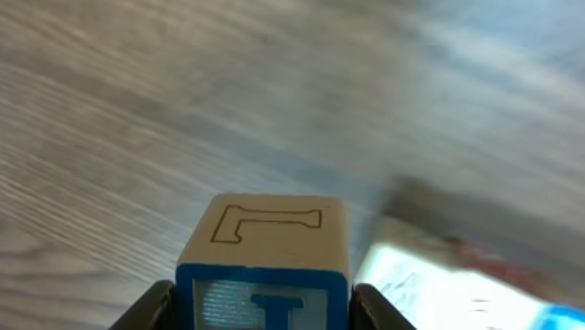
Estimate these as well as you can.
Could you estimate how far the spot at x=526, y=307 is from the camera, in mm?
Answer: 187 mm
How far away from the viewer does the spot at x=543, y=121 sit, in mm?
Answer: 198 mm
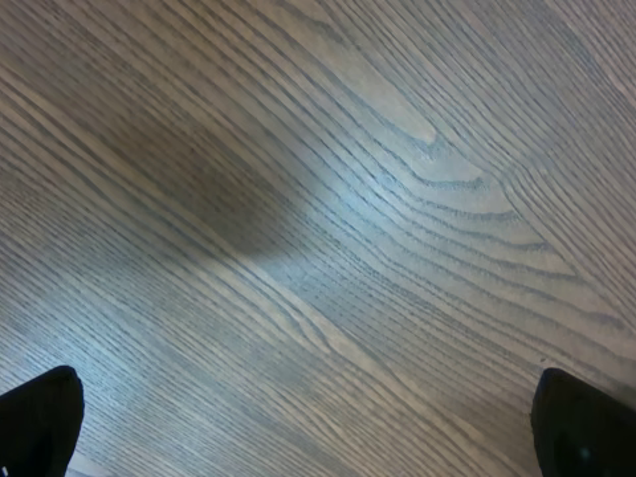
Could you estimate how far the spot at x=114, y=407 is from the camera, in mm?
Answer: 251 mm
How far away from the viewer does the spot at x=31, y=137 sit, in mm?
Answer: 211 mm
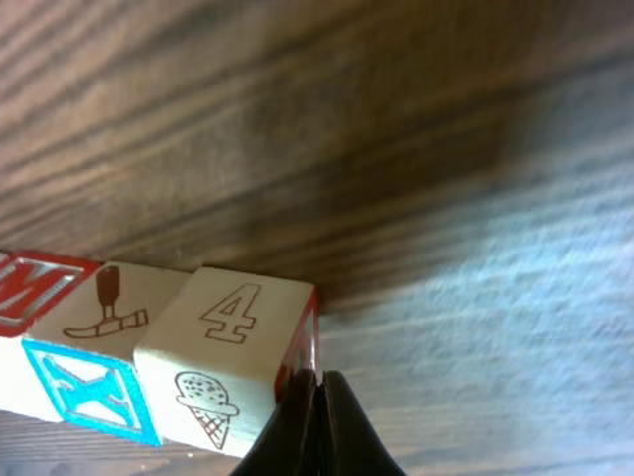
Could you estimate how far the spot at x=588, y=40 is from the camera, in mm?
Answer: 64 mm
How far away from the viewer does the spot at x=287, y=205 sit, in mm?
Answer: 93 mm
